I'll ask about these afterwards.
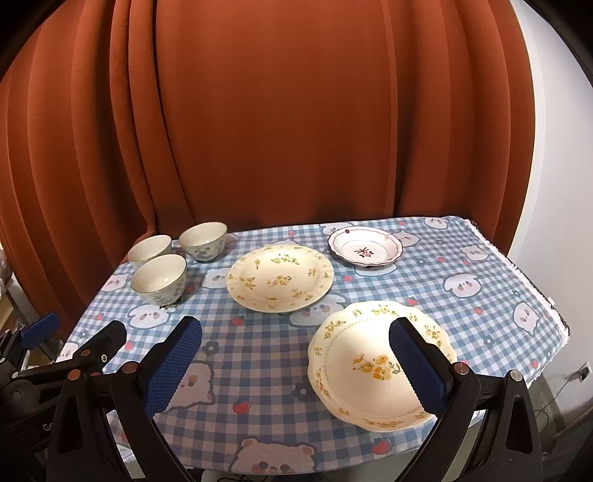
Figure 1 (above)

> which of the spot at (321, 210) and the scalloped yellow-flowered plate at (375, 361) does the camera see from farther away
The spot at (321, 210)
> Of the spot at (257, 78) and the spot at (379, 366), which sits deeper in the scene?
The spot at (257, 78)
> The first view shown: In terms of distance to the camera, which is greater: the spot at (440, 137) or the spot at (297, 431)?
The spot at (440, 137)
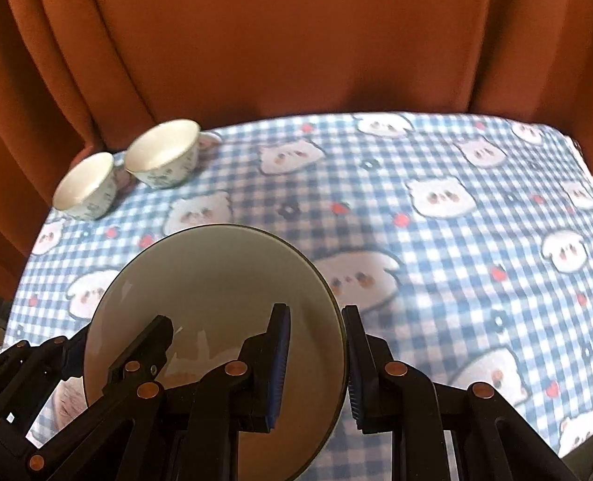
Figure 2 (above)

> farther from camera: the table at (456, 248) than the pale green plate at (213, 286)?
Yes
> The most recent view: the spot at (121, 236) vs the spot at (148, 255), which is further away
The spot at (121, 236)
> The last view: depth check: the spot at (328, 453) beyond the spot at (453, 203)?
No
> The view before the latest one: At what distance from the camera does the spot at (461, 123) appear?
49cm
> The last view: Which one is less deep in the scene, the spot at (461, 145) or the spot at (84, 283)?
The spot at (84, 283)
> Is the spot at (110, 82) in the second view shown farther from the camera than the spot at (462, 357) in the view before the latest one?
Yes
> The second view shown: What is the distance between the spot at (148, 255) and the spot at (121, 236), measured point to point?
30cm
